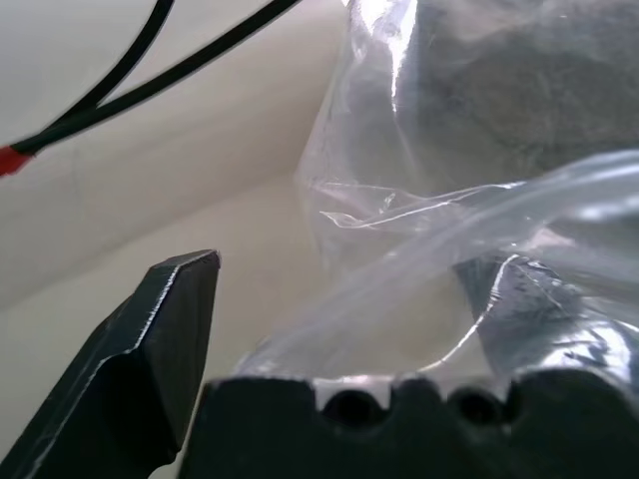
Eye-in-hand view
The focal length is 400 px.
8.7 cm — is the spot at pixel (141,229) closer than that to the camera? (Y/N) N
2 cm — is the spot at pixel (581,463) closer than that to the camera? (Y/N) N
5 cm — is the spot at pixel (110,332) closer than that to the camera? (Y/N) N
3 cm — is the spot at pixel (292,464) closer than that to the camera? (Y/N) N
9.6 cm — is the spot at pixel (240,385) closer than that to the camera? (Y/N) Y
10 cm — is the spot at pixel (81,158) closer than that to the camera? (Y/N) N
